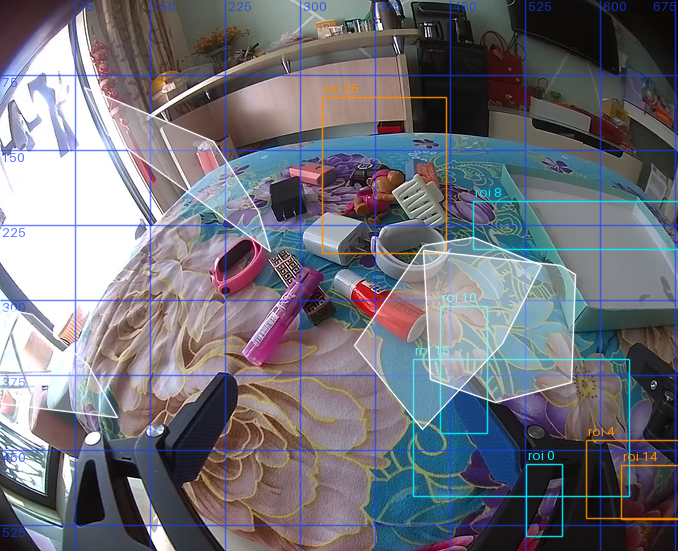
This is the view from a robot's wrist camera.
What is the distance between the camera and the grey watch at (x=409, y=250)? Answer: 0.22 m
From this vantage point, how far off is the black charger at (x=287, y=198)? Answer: 0.28 m
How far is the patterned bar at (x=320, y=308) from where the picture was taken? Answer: 0.18 m
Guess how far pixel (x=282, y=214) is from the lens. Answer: 0.29 m
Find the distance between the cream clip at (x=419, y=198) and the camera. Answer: 0.21 m
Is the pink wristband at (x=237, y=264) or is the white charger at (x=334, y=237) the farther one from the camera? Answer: the pink wristband
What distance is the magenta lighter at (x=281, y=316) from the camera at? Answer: 0.18 m
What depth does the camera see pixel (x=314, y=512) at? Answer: 0.11 m
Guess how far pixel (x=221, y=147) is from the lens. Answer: 1.11 m
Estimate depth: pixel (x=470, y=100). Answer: 0.87 m
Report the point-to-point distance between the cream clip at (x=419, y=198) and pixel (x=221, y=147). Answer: 1.36 m
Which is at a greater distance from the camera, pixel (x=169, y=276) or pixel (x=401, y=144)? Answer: pixel (x=401, y=144)
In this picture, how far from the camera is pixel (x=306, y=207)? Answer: 0.30 m
